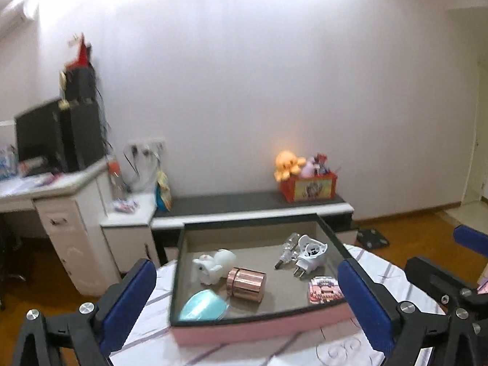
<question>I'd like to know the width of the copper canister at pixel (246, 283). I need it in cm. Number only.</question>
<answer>5.5</answer>
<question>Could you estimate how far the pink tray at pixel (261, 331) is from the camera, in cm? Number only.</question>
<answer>24.0</answer>
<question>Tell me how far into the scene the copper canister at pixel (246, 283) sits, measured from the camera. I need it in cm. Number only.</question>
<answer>29.7</answer>
